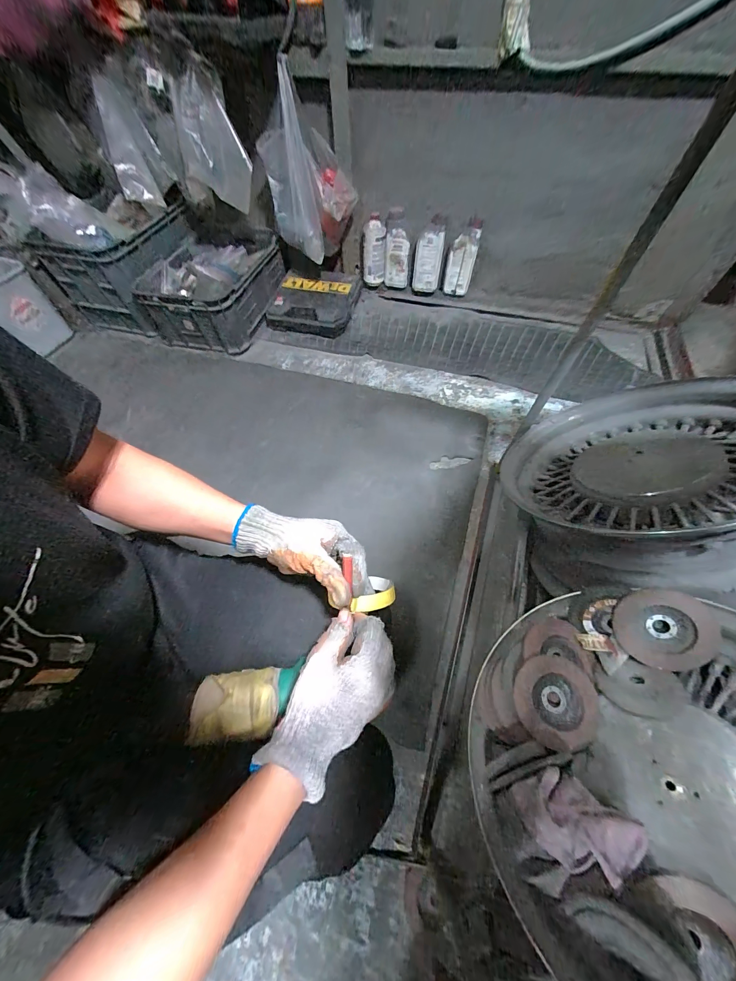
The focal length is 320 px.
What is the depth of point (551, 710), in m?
0.380
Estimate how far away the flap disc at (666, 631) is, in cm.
38.9
